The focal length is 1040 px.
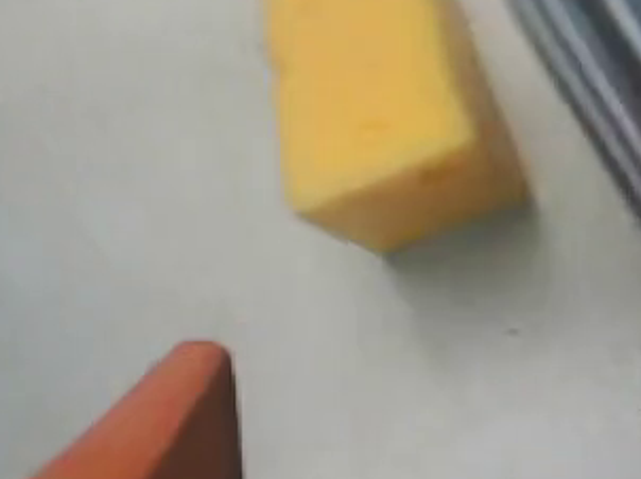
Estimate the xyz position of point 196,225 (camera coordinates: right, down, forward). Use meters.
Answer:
(-0.025, -0.003, 0.220)

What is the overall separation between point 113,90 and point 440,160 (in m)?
0.09

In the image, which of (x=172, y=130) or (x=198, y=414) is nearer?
(x=198, y=414)

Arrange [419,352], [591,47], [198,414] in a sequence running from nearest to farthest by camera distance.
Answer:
1. [198,414]
2. [591,47]
3. [419,352]

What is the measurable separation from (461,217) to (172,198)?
0.06 m

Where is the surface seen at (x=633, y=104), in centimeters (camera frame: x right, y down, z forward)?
(5.8, -2.5, 19.0)

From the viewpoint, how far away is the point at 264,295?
0.22m

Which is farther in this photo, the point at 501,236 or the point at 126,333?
the point at 126,333

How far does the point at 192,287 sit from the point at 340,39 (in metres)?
0.07

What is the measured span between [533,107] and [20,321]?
117 millimetres

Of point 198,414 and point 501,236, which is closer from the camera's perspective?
point 198,414

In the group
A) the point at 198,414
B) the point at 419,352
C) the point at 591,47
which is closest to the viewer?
the point at 198,414

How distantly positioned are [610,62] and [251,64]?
71mm

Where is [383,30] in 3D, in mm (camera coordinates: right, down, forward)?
(10, -34, 166)

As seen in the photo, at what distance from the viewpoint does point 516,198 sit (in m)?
0.20

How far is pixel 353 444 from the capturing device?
21.9 cm

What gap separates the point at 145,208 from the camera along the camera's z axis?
222 mm

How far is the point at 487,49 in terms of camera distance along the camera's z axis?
0.20 meters

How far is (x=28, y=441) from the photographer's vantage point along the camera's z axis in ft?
0.78

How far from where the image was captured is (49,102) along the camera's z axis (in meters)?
0.22

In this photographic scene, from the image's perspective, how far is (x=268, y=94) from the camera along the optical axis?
0.21m

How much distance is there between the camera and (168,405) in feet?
0.34

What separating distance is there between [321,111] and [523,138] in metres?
0.05
